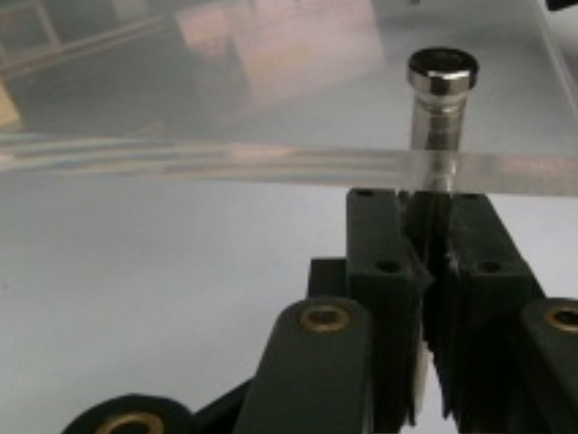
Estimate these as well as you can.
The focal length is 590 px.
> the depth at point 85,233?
around 19.5cm
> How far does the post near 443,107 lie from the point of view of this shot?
around 8.3cm
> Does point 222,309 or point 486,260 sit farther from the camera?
point 222,309
